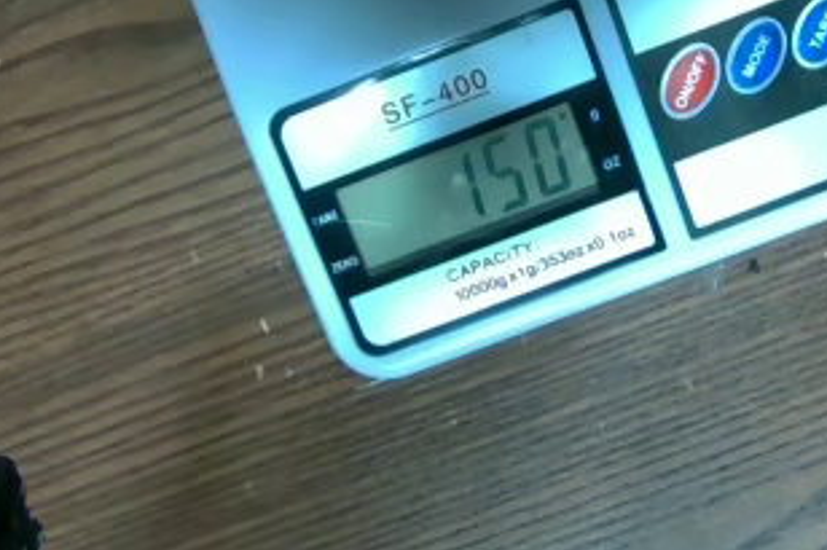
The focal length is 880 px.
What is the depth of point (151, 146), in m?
0.202
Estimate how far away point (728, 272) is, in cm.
19.8
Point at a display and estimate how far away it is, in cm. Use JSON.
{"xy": [519, 170], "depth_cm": 18.1}
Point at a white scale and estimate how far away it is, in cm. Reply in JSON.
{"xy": [559, 105], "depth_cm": 17.9}
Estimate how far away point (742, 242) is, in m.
0.184
